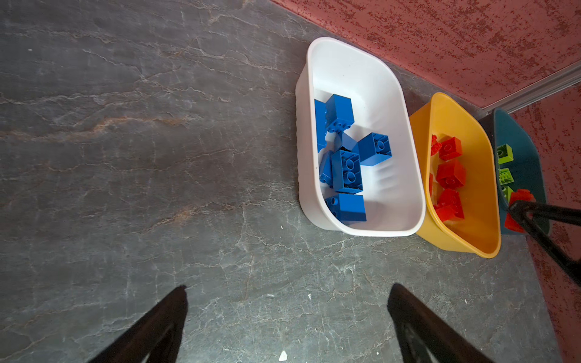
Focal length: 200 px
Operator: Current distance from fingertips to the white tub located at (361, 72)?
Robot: Roughly 332 millimeters.
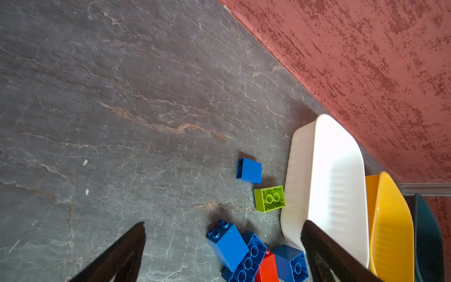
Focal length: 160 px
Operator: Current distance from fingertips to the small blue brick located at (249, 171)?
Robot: Roughly 165 millimeters.
